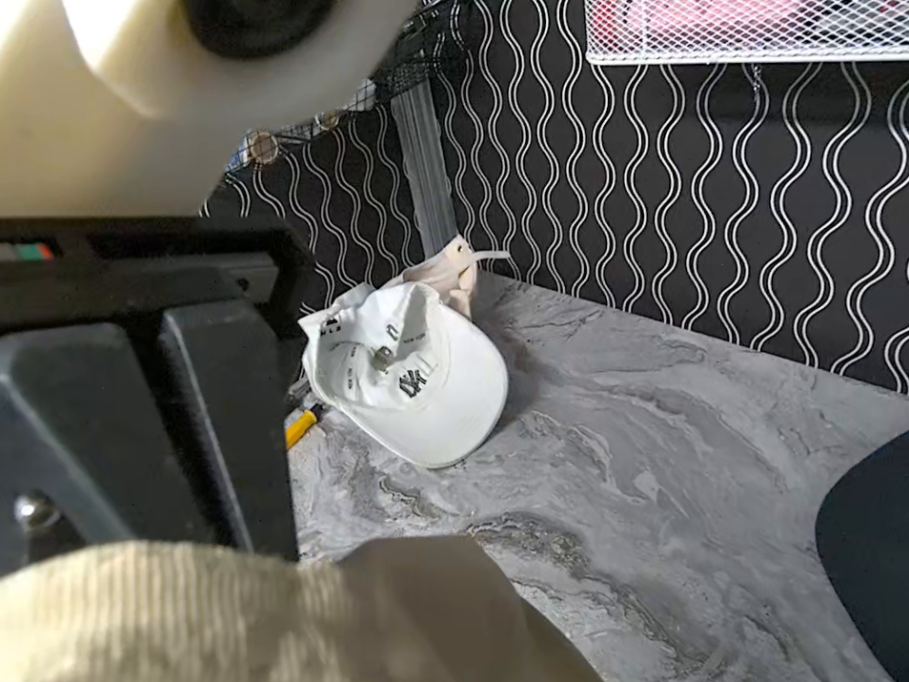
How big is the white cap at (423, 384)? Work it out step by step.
Physical size ≈ 24.0 cm
Endpoints: (332, 305), (484, 438)
Apparent size = sqrt((484 - 332)^2 + (438 - 305)^2) = 202 px
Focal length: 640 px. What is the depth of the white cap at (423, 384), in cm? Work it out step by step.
Distance = focal length * physical size / apparent size = 640 * 24.0 / 202 = 76.0 cm
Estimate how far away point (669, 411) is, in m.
0.656
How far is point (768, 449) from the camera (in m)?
0.588
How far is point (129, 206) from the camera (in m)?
0.115
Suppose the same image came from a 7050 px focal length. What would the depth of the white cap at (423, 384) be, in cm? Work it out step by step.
Distance = focal length * physical size / apparent size = 7050 * 24.0 / 202 = 837.6 cm
